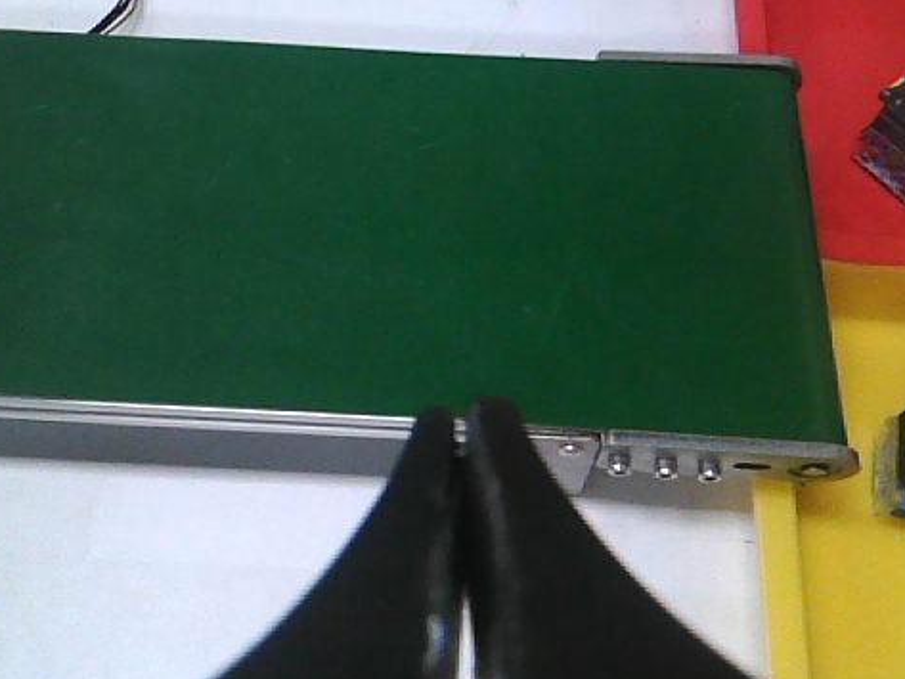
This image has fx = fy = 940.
(1) Which direction, right or left, would a camera pan that heads away from the yellow tray located at (900,611)?
A. left B. right
Solution: A
(2) If I pad the canvas so the yellow tray located at (900,611) ends up centred, which side needs the extra padding, right or left?
A. right B. left
Solution: A
